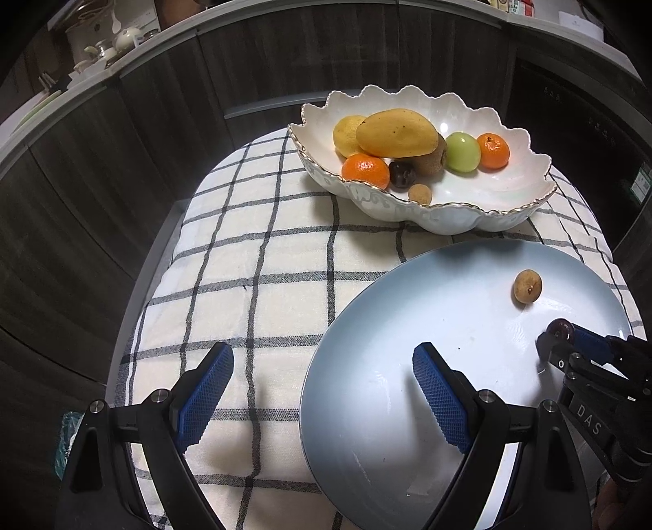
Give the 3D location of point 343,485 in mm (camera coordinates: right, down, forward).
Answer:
(11, 110, 98)

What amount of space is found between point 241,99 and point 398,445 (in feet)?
3.037

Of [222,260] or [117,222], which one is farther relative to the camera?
[117,222]

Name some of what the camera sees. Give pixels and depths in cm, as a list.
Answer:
- checked cloth (253, 261): 21.6 cm

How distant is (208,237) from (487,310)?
26.8 centimetres

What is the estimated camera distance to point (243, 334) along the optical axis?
0.177 m

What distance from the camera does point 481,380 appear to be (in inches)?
5.27

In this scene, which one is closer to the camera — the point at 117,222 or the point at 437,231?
the point at 437,231

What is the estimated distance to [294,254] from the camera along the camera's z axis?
0.706 feet

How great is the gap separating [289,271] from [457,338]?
141mm

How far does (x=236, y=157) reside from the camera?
33.7 cm

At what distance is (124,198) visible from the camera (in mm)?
672

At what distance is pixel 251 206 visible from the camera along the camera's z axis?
261mm

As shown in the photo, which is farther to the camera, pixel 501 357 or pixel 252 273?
pixel 252 273

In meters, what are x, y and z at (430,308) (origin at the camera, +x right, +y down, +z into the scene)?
(0.076, 0.022, 0.166)

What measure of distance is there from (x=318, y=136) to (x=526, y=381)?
0.309m

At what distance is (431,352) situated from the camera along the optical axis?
10.0 cm

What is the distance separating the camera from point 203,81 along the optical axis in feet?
1.853
